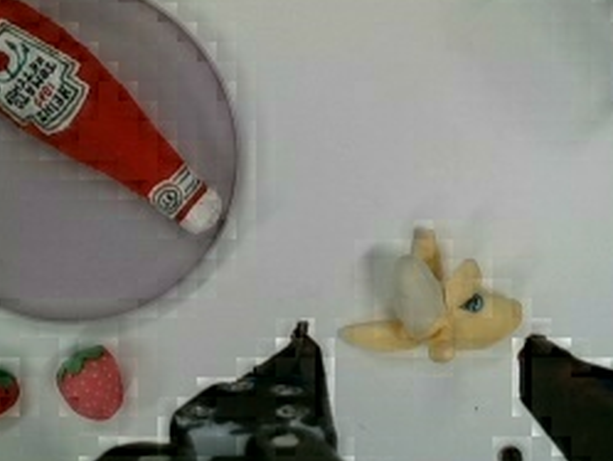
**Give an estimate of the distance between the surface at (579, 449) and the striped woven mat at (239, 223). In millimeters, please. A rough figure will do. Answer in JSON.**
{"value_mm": null}

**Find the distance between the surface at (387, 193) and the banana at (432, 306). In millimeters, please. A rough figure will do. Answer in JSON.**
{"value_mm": 90}

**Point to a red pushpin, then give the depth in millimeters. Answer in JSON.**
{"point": null, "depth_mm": null}

